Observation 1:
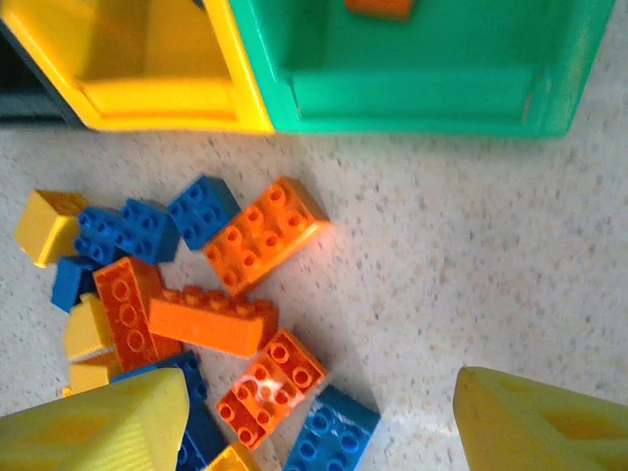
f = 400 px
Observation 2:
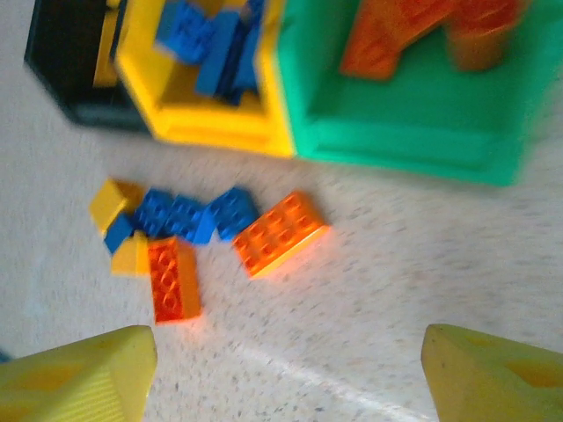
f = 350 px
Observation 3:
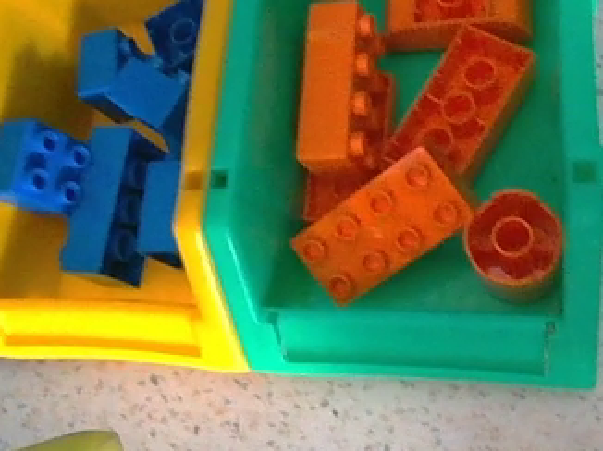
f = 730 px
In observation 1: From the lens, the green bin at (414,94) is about 15.4 cm away.
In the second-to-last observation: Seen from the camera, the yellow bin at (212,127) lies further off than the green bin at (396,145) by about 5.5 cm.
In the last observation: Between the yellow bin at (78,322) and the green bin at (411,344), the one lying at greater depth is the yellow bin.
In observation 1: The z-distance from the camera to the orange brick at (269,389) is 20.3 cm.
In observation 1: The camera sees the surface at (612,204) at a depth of 16.4 cm.
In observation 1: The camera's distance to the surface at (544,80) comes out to 13.3 cm.
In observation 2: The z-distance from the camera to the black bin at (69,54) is 30.3 cm.
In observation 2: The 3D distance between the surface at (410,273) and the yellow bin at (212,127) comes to 16.1 cm.
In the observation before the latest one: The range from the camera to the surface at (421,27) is 19.3 cm.
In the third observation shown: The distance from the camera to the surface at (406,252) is 25.4 cm.
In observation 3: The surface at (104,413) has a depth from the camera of 31.9 cm.
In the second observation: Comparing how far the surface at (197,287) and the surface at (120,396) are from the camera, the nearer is the surface at (120,396).
